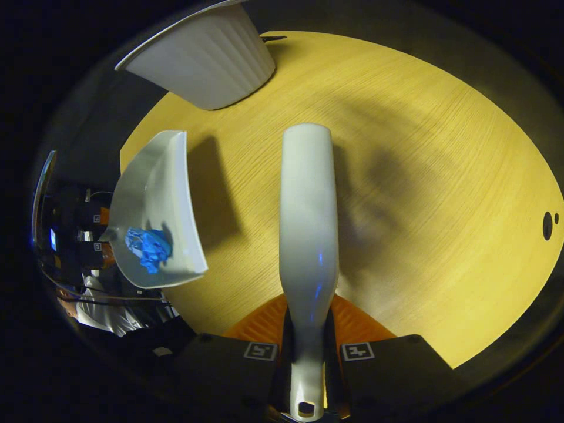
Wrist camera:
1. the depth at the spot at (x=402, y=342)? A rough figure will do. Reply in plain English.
It's about 54 mm away.
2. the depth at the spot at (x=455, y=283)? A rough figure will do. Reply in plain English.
It's about 124 mm away.
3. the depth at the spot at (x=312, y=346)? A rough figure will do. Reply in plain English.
It's about 89 mm away.
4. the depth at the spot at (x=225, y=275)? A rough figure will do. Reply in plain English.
It's about 225 mm away.
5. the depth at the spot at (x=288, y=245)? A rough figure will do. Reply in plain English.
It's about 108 mm away.
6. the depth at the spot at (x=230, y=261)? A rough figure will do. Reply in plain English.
It's about 221 mm away.
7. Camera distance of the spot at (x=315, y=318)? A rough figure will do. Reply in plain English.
96 mm or so.
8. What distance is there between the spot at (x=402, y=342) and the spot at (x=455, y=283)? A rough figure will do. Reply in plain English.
Around 152 mm, point to point.
